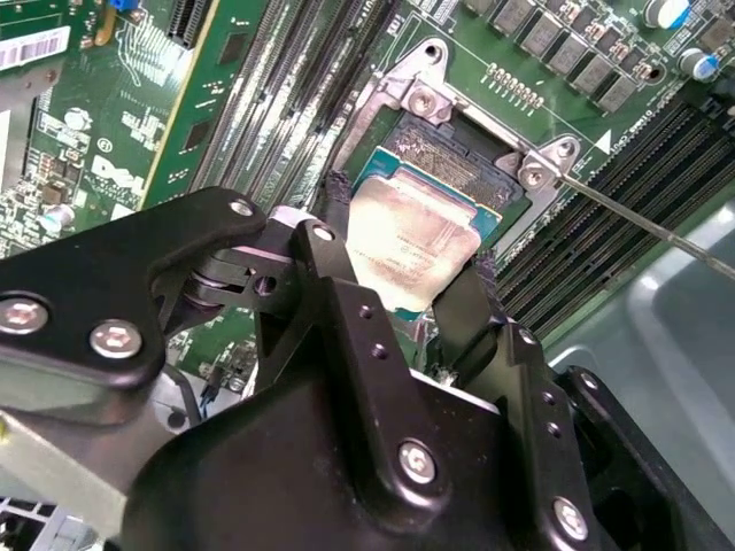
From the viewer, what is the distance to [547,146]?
154 mm

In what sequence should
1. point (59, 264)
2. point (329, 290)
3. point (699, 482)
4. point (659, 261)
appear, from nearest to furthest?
1. point (59, 264)
2. point (329, 290)
3. point (699, 482)
4. point (659, 261)

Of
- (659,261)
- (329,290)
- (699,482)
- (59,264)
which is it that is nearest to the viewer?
(59,264)

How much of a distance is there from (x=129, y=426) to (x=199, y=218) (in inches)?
1.74

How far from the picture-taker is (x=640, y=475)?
8.9 cm

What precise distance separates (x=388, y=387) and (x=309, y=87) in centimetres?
11.0

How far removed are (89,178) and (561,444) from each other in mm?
181

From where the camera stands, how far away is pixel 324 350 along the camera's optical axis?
82 millimetres

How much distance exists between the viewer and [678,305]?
166 millimetres

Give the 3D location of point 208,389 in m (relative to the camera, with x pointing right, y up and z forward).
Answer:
(-0.079, -0.058, 0.227)

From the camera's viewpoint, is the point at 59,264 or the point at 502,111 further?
the point at 502,111

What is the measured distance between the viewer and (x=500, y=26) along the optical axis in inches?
5.14

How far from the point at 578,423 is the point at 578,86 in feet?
0.33

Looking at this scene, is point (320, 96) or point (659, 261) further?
point (659, 261)

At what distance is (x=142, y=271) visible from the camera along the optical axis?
0.241 feet

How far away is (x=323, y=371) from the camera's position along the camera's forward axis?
7.8cm

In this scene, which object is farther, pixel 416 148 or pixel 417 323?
pixel 417 323

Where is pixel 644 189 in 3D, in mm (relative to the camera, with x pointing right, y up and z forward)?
(98, 29, 159)

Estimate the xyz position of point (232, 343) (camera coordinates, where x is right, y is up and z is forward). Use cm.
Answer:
(-6.4, -3.4, 22.0)

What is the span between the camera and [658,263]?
0.585 ft

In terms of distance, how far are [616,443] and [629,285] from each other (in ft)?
0.36

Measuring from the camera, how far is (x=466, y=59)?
0.14 metres

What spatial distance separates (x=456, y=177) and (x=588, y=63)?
52 millimetres
